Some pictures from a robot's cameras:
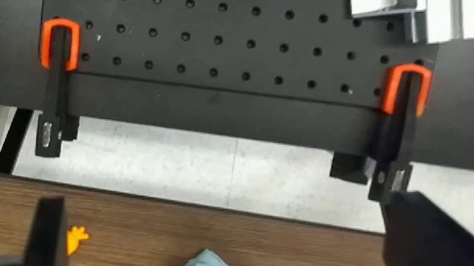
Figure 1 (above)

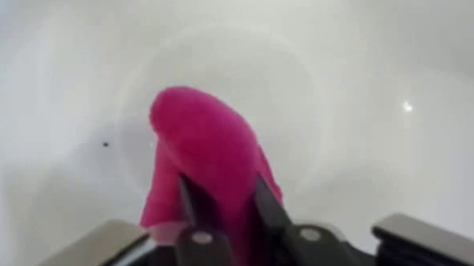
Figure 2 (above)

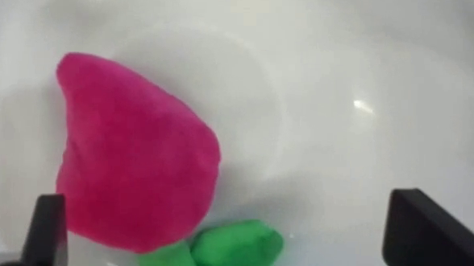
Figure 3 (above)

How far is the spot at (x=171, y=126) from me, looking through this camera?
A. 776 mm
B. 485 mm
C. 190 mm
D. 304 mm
C. 190 mm
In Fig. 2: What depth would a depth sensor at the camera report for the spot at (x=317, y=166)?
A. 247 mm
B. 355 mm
A. 247 mm
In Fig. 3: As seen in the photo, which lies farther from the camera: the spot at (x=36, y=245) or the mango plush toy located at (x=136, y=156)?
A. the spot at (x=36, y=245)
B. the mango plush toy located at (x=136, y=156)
B. the mango plush toy located at (x=136, y=156)
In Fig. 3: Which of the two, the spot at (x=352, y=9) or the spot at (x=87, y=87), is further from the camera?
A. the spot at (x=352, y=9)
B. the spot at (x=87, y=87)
A. the spot at (x=352, y=9)
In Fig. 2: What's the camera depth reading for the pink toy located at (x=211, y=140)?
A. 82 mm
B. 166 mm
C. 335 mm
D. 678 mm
B. 166 mm
